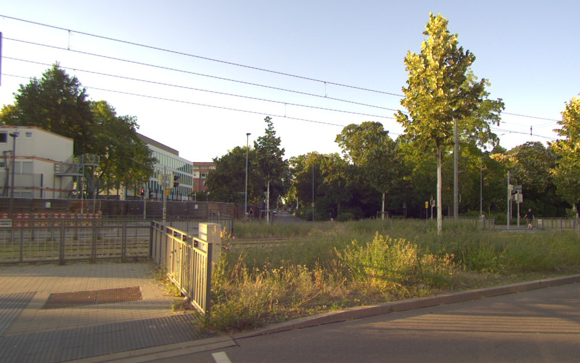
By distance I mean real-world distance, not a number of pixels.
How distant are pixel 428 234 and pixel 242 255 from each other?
4.04 m

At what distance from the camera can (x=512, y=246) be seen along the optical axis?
26.1 ft

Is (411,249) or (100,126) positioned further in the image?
(100,126)

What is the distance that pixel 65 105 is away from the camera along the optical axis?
44.3 meters

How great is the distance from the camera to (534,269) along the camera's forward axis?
7620mm

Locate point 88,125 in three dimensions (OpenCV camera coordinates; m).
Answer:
(-28.66, -7.62, 50.36)

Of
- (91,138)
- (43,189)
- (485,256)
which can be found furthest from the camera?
(91,138)

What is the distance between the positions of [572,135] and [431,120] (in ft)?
30.3

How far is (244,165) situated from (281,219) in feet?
74.2

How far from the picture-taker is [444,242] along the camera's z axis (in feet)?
25.7

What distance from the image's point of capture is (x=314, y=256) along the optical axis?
708 centimetres

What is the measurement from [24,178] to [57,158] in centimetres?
454

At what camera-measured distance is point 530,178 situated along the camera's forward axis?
5348 centimetres

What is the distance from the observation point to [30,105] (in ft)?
138

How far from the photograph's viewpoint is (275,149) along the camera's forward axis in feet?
65.1

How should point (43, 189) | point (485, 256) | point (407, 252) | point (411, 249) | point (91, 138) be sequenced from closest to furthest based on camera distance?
point (407, 252), point (411, 249), point (485, 256), point (43, 189), point (91, 138)

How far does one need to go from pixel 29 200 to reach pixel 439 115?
3168cm

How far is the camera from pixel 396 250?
6847mm

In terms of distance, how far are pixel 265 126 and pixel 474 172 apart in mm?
41616

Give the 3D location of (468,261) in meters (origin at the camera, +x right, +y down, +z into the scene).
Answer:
(3.90, 1.68, 7.65)

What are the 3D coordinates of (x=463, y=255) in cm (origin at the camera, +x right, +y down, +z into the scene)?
(384, 158, 777)

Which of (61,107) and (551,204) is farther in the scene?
(551,204)

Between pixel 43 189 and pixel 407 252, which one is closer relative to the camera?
pixel 407 252
